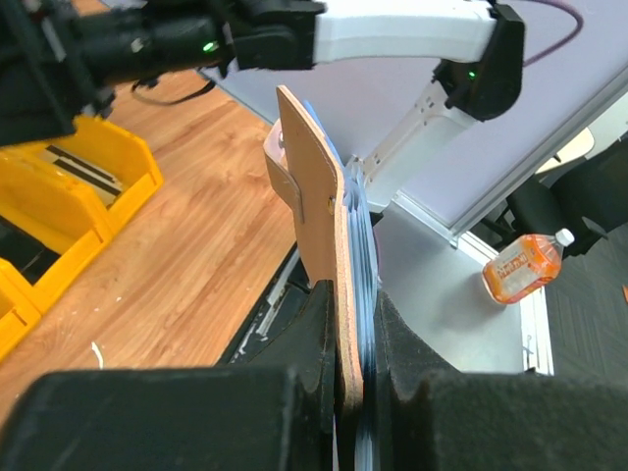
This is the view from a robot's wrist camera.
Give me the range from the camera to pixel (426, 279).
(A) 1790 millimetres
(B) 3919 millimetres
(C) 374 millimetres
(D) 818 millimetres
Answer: D
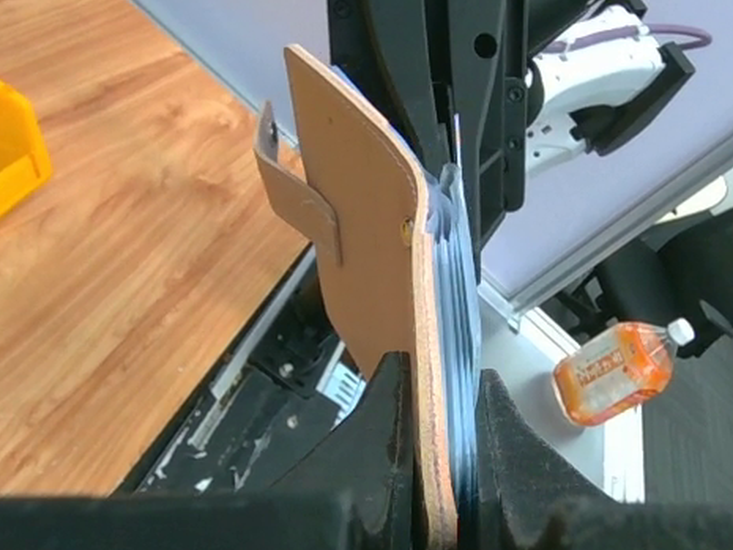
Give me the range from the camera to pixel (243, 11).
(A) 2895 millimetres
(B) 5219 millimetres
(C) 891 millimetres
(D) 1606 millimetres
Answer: C
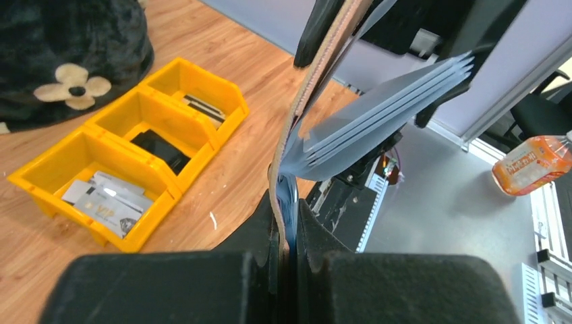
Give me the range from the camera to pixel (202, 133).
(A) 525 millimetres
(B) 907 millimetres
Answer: A
